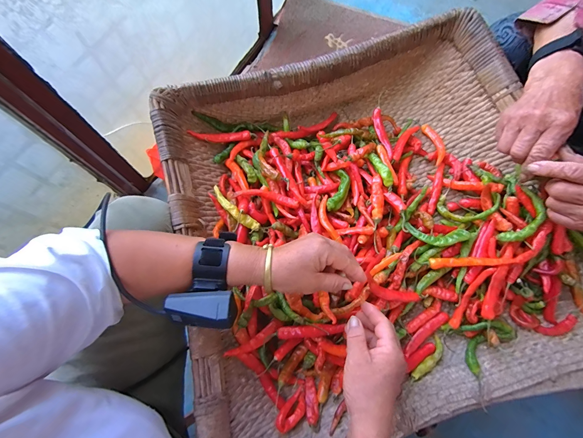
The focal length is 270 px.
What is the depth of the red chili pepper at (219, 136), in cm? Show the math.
Edges: (187, 133), (250, 133)
True span ~ 11.3 cm
Span in the image = 250 - 187 = 63 px
Depth = focal length * true span / span in the image = 270 * 11.3 / 63 = 48.4 cm
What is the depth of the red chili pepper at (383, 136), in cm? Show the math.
Edges: (374, 109), (390, 158)
True span ~ 9.3 cm
Span in the image = sqrt((390 - 374)**2 + (158 - 109)**2) = 52 px
Depth = focal length * true span / span in the image = 270 * 9.3 / 52 = 48.3 cm
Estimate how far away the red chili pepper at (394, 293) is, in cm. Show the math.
Edges: (367, 279), (419, 300)
True span ~ 7.9 cm
Span in the image = sqrt((419 - 367)**2 + (300 - 279)**2) = 56 px
Depth = focal length * true span / span in the image = 270 * 7.9 / 56 = 38.1 cm
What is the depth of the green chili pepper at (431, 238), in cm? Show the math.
Edges: (403, 227), (470, 237)
True span ~ 10.4 cm
Span in the image = sqrt((470 - 403)**2 + (237 - 227)**2) = 68 px
Depth = focal length * true span / span in the image = 270 * 10.4 / 68 = 41.3 cm
